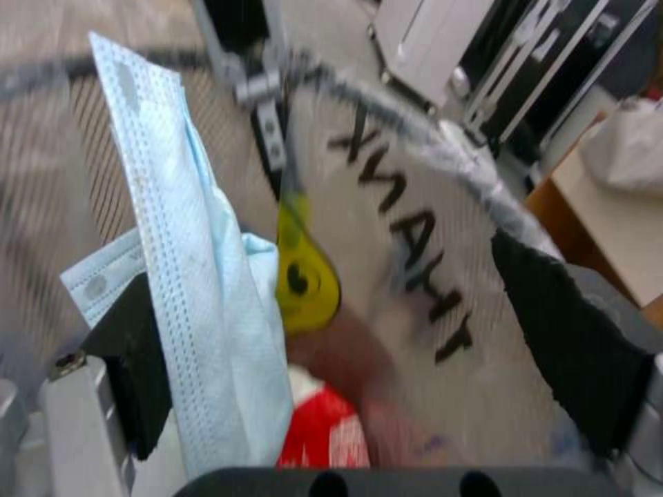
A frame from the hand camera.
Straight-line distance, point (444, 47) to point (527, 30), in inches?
18.1 in

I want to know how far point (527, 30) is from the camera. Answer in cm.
162.1 cm

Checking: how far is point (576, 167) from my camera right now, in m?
0.852 m

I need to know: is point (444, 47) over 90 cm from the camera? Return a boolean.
true

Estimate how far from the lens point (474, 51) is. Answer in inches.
86.5 in

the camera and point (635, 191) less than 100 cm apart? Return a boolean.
true

